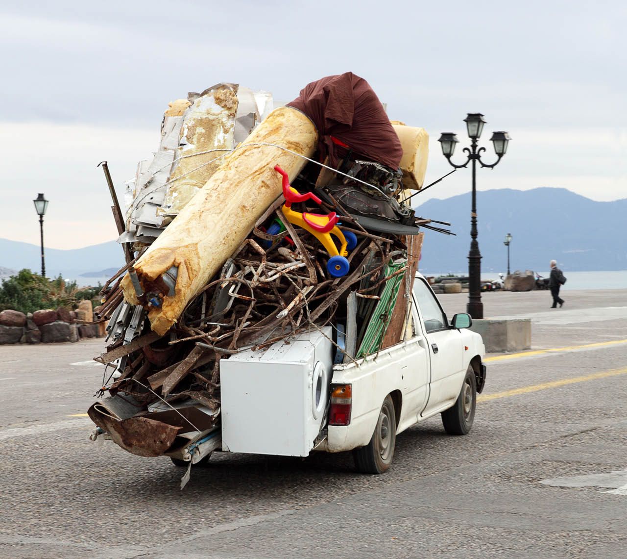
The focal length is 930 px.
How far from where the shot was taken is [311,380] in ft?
22.4

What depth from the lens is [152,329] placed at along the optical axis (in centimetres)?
729

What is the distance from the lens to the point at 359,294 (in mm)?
7645

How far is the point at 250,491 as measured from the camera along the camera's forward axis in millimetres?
7359

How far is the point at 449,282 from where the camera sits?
6062cm

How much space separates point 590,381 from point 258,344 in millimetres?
9166

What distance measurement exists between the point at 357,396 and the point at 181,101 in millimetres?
3973

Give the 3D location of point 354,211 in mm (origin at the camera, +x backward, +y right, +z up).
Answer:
(-7918, 351, 575)

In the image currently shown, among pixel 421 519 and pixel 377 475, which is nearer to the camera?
pixel 421 519

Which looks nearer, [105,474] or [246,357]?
[246,357]

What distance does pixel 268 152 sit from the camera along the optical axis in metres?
7.84

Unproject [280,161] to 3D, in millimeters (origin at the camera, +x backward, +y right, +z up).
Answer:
(-7855, -278, 990)

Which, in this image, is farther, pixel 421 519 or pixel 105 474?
pixel 105 474

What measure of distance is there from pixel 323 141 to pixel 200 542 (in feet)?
12.5

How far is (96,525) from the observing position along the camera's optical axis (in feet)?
21.0

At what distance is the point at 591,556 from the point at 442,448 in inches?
145

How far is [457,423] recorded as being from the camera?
9.92 m

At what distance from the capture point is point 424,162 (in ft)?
29.8

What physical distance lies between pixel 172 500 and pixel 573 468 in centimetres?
353

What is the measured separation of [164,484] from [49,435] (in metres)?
3.06

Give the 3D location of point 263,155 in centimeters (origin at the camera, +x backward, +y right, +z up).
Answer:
(-784, -42, 104)
